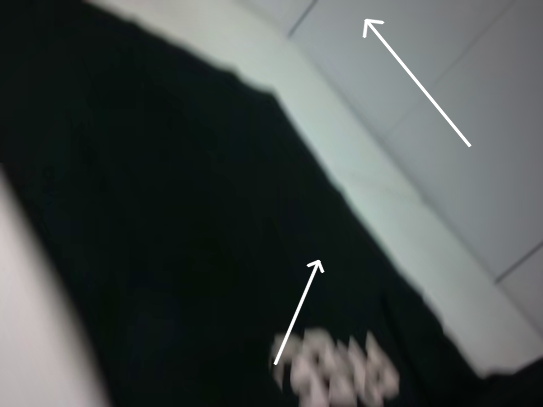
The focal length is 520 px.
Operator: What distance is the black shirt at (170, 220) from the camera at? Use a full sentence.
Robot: By my estimate, the black shirt at (170, 220) is 40.9 cm from the camera.
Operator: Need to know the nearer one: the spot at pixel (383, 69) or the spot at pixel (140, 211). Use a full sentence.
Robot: Of the two, the spot at pixel (383, 69) and the spot at pixel (140, 211), the one nearest the camera is the spot at pixel (140, 211).
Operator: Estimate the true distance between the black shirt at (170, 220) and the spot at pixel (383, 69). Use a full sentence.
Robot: In the real scene, the black shirt at (170, 220) and the spot at pixel (383, 69) are separated by 90.7 cm, point to point.
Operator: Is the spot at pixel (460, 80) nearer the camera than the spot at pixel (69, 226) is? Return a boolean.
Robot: False
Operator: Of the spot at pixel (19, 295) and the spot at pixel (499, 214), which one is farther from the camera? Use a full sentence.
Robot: Comparing how far the spot at pixel (499, 214) and the spot at pixel (19, 295) are from the camera, the farther is the spot at pixel (499, 214).
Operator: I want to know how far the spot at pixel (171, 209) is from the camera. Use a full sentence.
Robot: The spot at pixel (171, 209) sits 42.0 cm from the camera.
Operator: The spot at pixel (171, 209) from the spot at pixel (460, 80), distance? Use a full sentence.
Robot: The real-world distance between the spot at pixel (171, 209) and the spot at pixel (460, 80) is approximately 84.6 cm.
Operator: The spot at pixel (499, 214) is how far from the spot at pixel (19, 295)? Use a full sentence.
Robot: distance from the spot at pixel (19, 295) to the spot at pixel (499, 214) is roughly 92.0 cm
